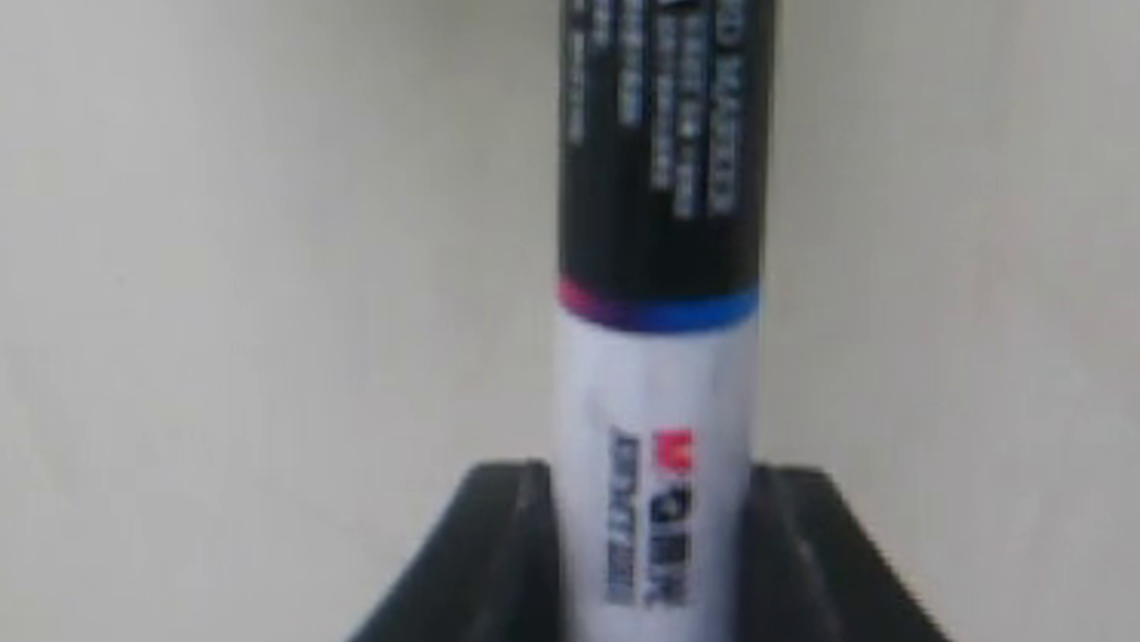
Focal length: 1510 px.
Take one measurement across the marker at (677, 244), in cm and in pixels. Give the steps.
Actual span ≈ 1.3 cm
Edge pixels: (560, 242), (760, 247)
Apparent span = √((760 − 560)² + (247 − 242)²) = 200 px
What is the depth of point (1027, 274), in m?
0.141
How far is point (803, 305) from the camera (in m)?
0.150
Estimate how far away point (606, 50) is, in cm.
9.2
